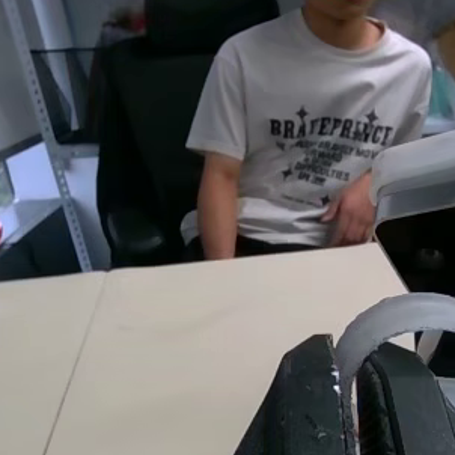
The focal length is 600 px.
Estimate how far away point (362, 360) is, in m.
0.090
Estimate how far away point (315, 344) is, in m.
0.089
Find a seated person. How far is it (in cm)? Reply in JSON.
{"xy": [309, 100], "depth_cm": 110.0}
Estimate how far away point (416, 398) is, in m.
0.077
